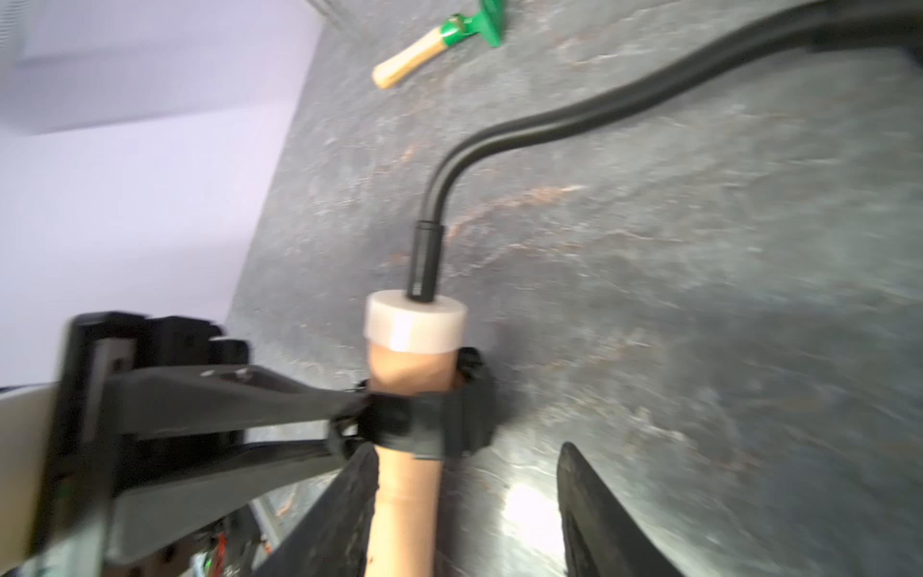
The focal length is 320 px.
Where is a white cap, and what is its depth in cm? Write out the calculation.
Pixel: (408, 325)
Edge pixels: (366, 316), (464, 330)
Span in the image = sqrt((464 - 366)**2 + (330 - 316)**2) = 99 px
Actual span ~ 4.5 cm
Distance from the camera = focal length * actual span / span in the image = 320 * 4.5 / 99 = 14.5 cm
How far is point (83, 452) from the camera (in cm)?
10.3
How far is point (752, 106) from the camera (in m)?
0.139
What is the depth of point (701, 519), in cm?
11.9
